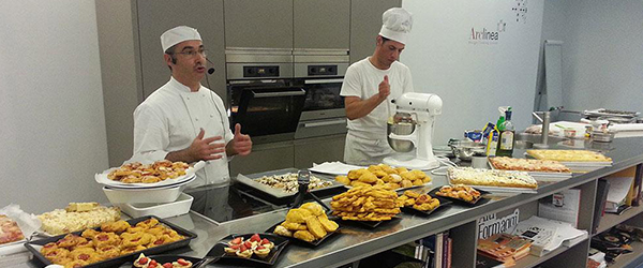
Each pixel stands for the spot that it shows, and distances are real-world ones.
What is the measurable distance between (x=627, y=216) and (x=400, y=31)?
2050mm

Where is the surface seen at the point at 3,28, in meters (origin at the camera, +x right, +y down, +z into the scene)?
(-2.21, -0.74, 3.21)

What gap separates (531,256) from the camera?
2.46 m

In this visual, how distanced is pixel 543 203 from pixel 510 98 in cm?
476

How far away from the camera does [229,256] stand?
1345 mm

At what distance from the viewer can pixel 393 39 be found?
3.22m

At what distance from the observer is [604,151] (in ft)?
10.1

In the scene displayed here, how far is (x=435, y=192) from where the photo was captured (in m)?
2.05

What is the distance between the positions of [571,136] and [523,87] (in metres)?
4.19

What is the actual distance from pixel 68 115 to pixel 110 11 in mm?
892

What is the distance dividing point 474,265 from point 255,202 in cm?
101

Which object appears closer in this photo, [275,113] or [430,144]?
[430,144]

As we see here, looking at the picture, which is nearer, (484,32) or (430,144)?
(430,144)

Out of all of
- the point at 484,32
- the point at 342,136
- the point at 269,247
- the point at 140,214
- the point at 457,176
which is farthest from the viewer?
the point at 484,32

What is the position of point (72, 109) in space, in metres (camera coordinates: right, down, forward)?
(-1.96, -0.19, 3.62)

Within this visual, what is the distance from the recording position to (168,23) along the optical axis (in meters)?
3.41

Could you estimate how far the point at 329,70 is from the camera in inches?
177

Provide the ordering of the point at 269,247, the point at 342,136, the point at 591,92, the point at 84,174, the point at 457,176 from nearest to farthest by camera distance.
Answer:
the point at 269,247, the point at 457,176, the point at 84,174, the point at 342,136, the point at 591,92

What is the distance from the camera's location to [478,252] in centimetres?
239

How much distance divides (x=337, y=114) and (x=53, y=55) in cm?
253

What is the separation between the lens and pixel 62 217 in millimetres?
1582

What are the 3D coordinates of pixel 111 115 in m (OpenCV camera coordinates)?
(-1.67, -0.15, 3.67)
